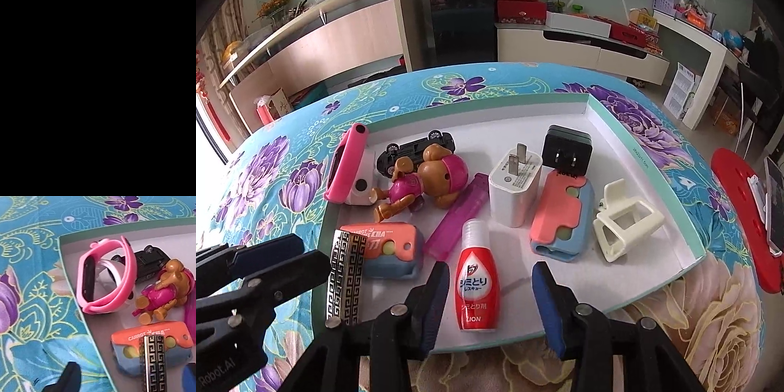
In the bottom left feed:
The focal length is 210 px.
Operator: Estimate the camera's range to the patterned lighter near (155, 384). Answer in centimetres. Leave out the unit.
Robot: 13.4
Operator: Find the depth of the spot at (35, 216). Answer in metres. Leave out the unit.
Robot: 0.301
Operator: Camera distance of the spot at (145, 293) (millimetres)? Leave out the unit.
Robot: 193
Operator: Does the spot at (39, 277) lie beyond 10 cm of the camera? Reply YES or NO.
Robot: YES
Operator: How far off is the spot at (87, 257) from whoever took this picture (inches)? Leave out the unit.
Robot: 7.0
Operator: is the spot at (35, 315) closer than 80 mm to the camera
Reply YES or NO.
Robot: NO
